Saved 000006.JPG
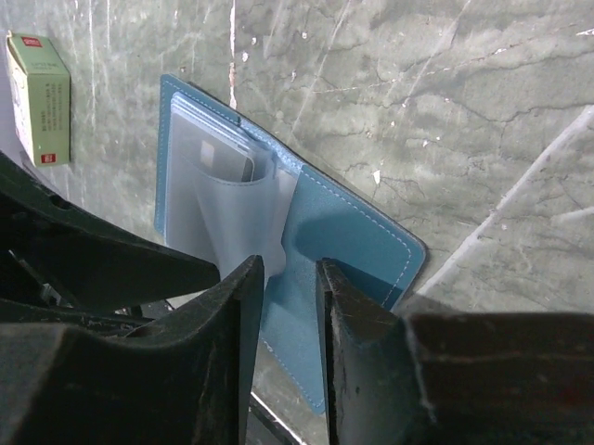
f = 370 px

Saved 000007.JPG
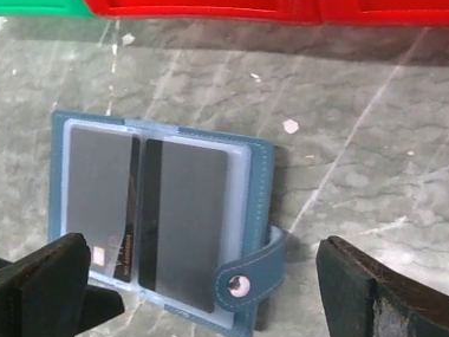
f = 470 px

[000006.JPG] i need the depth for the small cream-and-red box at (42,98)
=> That's 31.8 cm.
